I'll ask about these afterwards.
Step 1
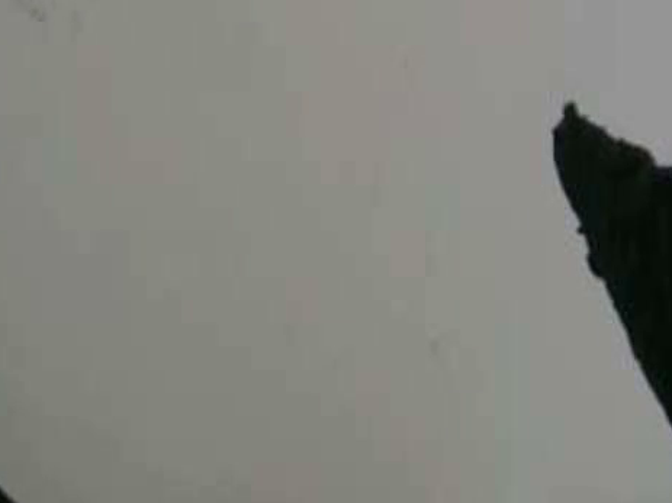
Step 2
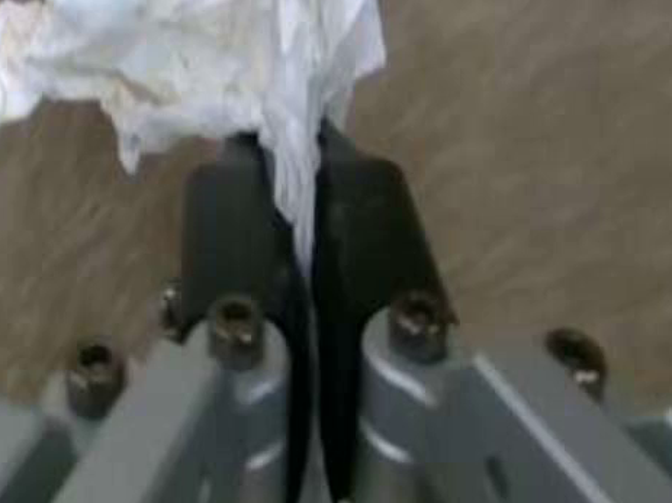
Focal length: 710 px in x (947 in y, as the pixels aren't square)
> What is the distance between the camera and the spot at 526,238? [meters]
I'd estimate 0.15 m.
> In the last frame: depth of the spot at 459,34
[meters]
About 0.16 m from the camera.
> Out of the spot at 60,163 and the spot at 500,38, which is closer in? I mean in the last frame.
Closer: the spot at 60,163
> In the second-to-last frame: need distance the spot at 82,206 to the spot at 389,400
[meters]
0.62 m
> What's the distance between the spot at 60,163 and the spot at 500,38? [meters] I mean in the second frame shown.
Somewhere around 0.10 m.
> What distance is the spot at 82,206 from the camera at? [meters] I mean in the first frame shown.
Maybe 1.26 m.
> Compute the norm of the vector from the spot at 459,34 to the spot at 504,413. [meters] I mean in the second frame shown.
Around 0.10 m.
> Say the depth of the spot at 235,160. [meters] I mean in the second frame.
About 0.12 m.
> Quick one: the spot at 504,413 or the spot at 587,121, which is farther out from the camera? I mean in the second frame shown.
The more distant is the spot at 587,121.
